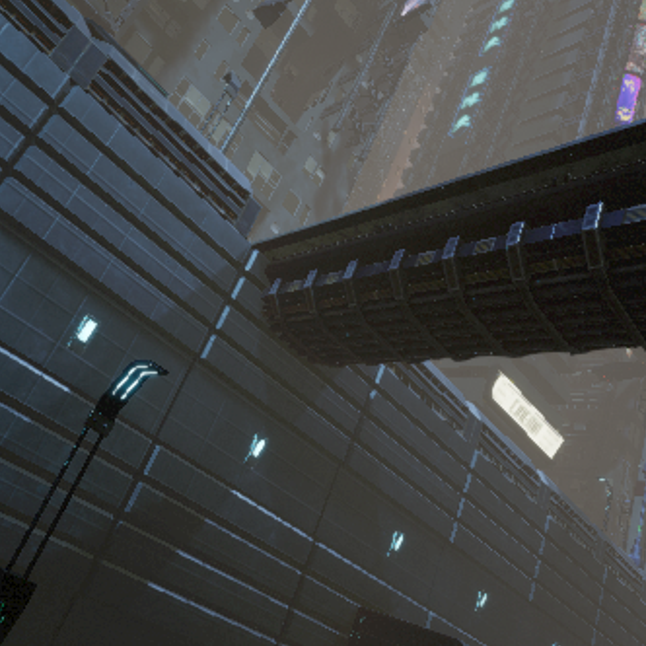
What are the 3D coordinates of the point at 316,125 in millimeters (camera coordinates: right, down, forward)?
(-652, -12405, 40030)

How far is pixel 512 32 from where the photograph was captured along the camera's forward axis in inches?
2671

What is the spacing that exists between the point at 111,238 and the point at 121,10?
1991 centimetres

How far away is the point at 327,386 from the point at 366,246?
5.46 metres

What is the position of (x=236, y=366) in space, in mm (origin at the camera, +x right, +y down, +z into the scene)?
(-2336, 1170, 16136)

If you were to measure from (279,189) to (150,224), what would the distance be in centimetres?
2323

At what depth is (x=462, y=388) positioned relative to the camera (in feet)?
153

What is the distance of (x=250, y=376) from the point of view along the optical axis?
53.9 ft

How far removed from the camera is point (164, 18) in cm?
3369

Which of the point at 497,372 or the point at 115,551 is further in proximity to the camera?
the point at 497,372

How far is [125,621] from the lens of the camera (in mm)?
13485

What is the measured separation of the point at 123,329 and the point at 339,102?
97.1ft

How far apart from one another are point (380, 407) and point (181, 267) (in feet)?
26.9

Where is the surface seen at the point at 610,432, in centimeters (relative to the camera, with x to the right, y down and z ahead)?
(2692, 1063, 6237)

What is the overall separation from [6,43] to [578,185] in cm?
1163

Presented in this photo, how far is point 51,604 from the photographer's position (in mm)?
12359

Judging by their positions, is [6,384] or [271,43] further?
[271,43]

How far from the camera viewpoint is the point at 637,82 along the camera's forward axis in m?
63.7

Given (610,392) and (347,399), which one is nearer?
(347,399)

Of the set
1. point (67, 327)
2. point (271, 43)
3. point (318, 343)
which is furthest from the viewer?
point (271, 43)

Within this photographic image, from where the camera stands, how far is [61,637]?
12436 millimetres

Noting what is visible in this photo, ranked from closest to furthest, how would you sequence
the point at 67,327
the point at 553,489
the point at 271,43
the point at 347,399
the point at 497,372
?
the point at 67,327 < the point at 347,399 < the point at 553,489 < the point at 271,43 < the point at 497,372

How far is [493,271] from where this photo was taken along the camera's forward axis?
39.6ft
